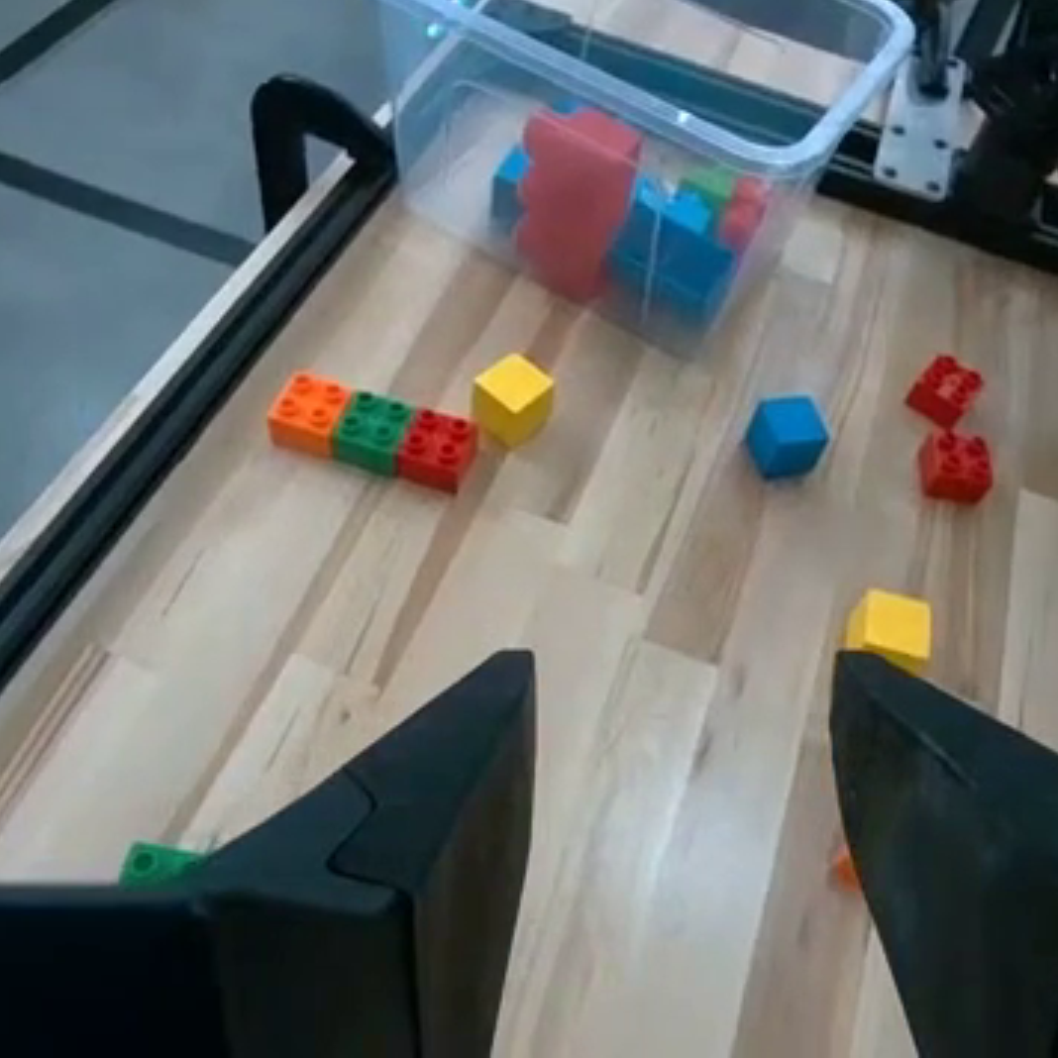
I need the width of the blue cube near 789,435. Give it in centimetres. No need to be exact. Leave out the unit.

4

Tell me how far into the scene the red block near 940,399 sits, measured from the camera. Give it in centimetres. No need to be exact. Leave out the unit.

55

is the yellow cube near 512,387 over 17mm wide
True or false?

true

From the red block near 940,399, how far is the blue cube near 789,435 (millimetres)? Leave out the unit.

114

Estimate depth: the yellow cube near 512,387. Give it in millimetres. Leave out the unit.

484

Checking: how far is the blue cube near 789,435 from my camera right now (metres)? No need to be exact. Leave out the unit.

0.49

